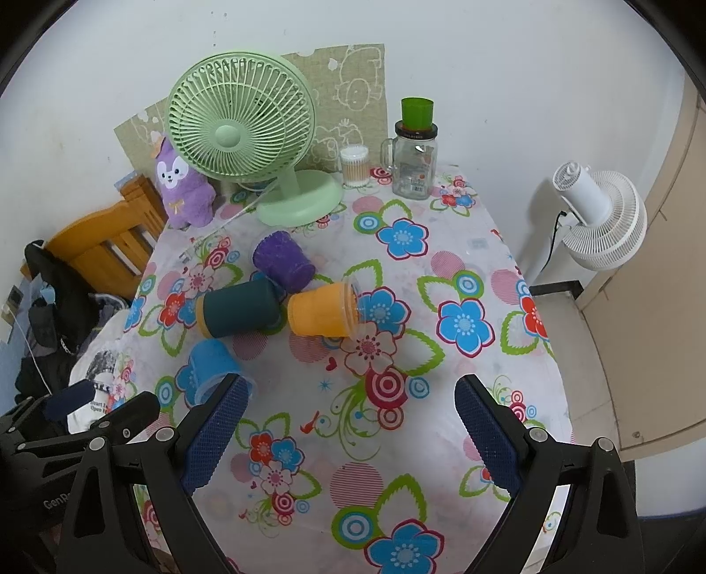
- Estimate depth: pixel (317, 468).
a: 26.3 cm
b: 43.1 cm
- a
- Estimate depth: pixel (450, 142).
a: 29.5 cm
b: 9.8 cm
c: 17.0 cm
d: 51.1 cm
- d
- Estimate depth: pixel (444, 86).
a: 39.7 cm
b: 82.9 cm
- a
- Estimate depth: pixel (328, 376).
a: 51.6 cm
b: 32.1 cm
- b
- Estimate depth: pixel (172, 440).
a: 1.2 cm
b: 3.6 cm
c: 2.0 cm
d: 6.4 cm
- d
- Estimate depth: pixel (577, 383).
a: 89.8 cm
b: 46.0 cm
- a
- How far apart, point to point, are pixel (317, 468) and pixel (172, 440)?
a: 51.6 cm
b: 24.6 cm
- b
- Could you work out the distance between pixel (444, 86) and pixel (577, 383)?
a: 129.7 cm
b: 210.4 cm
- a
